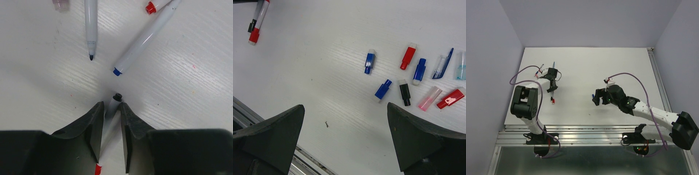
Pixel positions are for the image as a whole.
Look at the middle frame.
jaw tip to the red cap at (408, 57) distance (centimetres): 13.0
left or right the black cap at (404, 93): right
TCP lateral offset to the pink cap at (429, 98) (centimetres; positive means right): 12.0
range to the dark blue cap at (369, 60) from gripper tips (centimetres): 11.2
